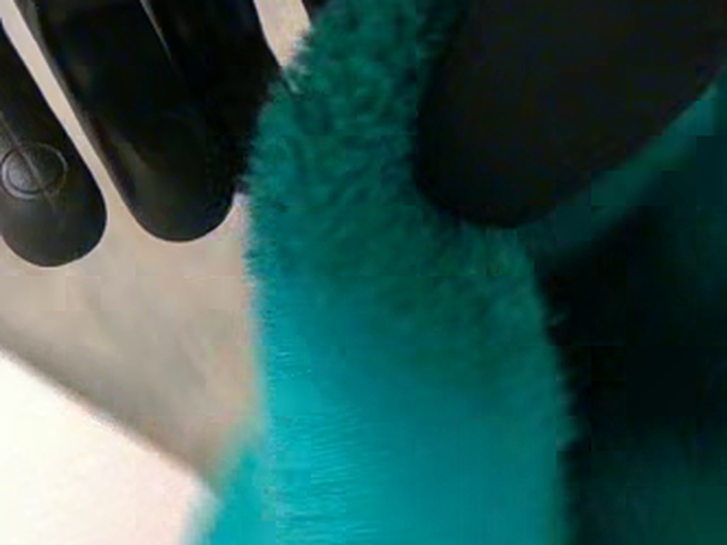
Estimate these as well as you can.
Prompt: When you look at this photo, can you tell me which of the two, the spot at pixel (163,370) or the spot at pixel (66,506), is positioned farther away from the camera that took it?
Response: spot at pixel (163,370)

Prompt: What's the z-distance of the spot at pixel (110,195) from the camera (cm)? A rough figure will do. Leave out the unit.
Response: 47

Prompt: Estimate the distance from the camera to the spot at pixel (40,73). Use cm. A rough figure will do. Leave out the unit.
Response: 46

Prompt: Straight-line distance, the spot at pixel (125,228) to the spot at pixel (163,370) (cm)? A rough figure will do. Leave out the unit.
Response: 9

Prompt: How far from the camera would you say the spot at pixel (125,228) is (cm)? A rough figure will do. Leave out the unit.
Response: 48

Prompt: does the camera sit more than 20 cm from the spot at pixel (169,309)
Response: yes

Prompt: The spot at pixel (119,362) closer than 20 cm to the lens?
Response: no

